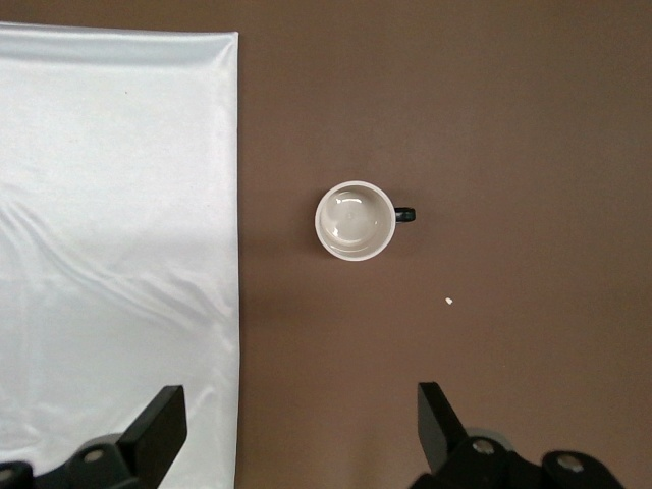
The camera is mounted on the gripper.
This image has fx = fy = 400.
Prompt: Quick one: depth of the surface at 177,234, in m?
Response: ~0.545 metres

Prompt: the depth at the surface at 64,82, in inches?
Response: ~20.2 inches

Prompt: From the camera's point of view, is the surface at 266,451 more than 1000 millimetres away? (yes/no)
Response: no

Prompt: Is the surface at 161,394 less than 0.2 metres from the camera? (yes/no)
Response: yes

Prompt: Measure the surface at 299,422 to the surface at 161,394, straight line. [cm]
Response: ~49.7 centimetres

